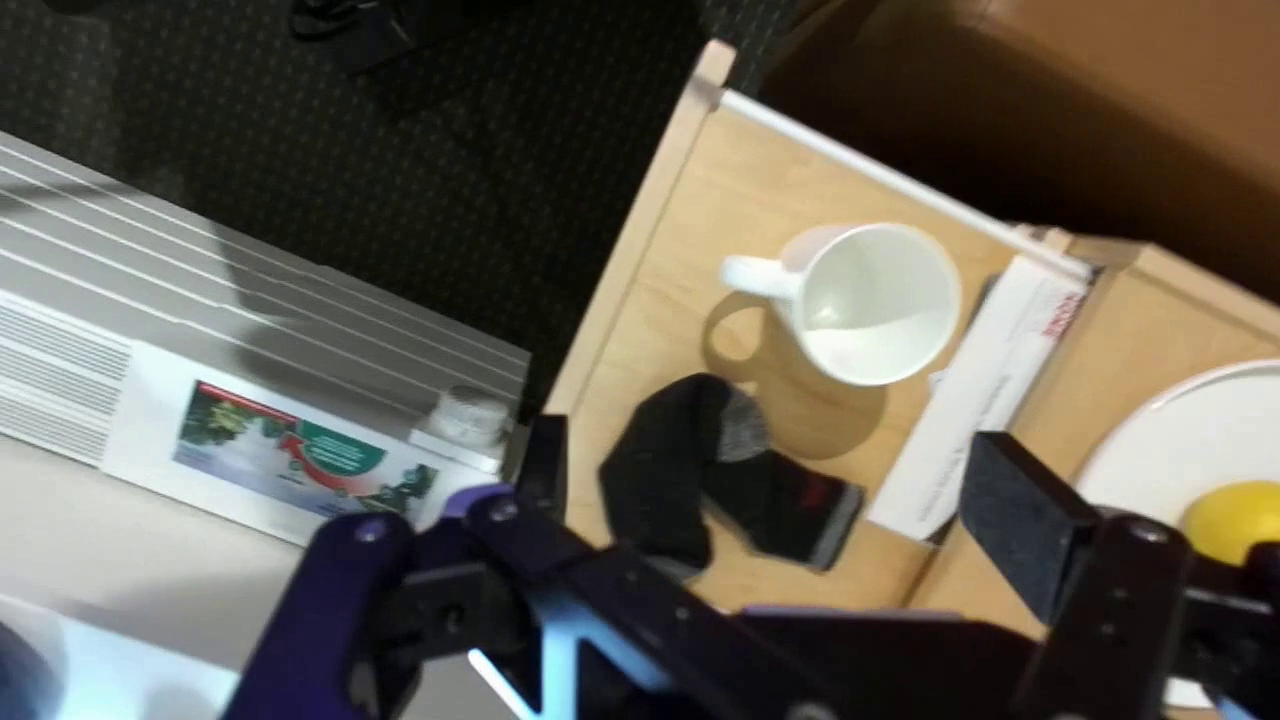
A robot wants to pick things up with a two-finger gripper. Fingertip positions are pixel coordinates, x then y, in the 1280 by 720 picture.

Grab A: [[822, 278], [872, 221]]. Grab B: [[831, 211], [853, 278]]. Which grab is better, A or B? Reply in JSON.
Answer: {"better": "B", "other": "too_narrow"}

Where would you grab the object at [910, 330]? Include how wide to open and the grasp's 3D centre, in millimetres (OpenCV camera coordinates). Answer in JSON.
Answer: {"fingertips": [[782, 243], [815, 385]], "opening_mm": 87, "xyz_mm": [93, -28, 429]}

